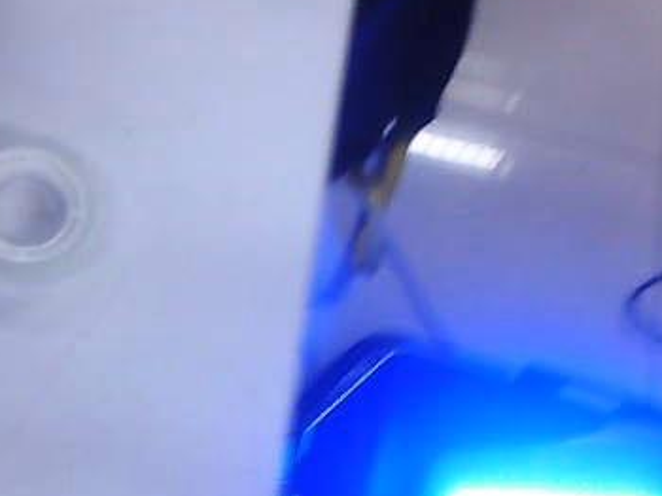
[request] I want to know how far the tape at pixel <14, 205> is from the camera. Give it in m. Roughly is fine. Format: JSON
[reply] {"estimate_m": 0.27}
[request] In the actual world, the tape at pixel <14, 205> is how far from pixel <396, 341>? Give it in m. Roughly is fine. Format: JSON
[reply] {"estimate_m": 0.80}
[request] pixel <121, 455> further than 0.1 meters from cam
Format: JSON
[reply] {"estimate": true}
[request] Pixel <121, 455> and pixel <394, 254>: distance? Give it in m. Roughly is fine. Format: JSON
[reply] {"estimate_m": 0.83}
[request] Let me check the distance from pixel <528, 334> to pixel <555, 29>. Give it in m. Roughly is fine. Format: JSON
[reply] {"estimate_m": 0.41}
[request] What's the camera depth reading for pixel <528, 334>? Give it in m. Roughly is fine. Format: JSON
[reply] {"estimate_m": 1.12}
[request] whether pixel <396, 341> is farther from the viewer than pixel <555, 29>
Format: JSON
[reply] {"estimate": false}
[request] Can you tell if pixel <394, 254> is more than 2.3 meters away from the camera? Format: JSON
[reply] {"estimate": false}
